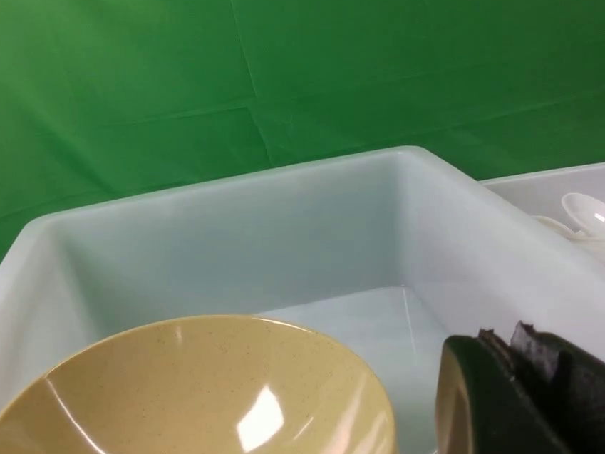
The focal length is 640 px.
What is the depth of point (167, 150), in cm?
68.0
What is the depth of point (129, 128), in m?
0.671
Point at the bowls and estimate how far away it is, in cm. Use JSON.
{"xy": [194, 396], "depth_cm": 43.3}
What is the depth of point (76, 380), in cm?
41.5
